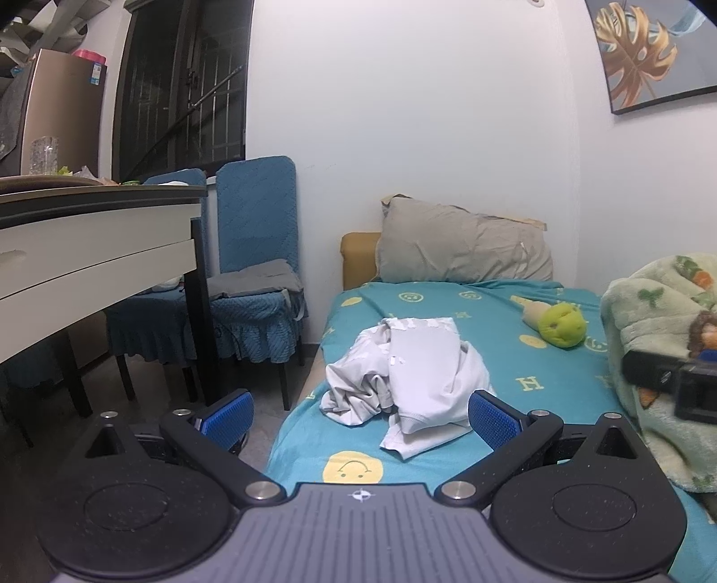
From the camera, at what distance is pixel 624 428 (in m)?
0.07

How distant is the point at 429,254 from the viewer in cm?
118.1

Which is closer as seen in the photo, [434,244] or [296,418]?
[296,418]

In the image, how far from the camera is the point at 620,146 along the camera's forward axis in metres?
0.91

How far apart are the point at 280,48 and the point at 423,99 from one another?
70.7 centimetres

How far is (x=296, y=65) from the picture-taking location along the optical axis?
1.17 meters

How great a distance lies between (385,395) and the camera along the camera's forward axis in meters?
0.44

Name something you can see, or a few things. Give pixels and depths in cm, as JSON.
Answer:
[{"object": "green plush toy", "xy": [560, 323], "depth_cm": 69.2}, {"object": "white table", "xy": [90, 251], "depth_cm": 38.6}, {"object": "teal bed sheet", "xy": [507, 359], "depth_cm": 62.8}, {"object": "crumpled white garment", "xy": [412, 372], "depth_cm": 43.3}, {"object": "grey pillow", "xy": [462, 242], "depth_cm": 116.5}]

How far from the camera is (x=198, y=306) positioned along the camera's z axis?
77.4cm

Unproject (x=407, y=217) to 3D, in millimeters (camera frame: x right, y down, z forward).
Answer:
(172, -361, 1217)

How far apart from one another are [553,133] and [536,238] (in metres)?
0.57

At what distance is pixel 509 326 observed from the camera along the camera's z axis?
807mm

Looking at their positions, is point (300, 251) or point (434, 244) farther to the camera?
point (300, 251)

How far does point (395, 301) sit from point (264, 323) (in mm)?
426

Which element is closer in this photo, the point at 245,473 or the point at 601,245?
the point at 245,473

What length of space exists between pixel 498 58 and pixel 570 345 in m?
1.32

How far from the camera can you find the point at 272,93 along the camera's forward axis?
1220 millimetres

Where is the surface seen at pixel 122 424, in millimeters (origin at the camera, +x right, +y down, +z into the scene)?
(-71, 33, 76)
